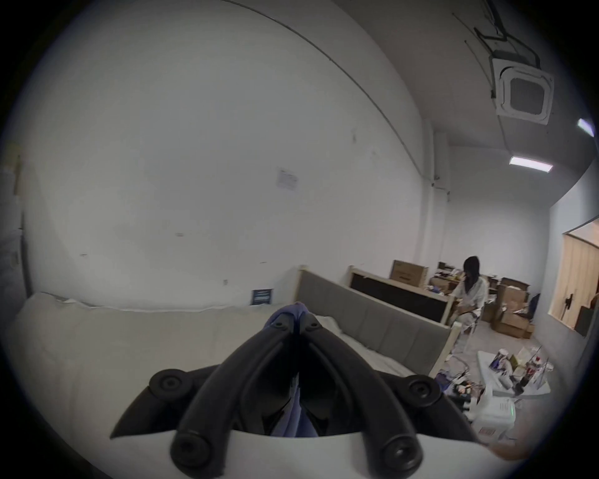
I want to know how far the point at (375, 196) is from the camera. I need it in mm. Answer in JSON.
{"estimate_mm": 2198}

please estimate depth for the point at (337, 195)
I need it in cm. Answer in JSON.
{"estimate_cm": 168.7}

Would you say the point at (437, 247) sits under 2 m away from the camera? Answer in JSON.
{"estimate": false}

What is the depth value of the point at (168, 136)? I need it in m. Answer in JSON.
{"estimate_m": 0.716}

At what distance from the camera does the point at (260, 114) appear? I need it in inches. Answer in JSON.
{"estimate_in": 41.1}

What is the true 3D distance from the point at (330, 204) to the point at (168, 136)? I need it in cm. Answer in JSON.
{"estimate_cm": 142.3}

